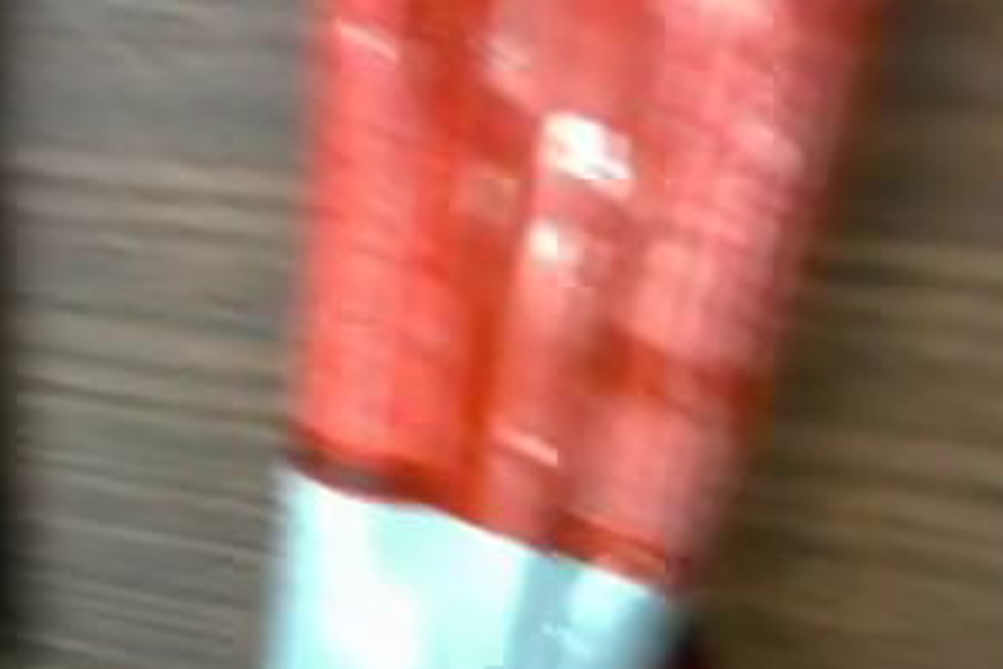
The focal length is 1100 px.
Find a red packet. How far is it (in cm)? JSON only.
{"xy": [596, 18], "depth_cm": 5.4}
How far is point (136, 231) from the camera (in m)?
0.078
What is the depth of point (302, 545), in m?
0.069
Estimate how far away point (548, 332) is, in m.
0.060
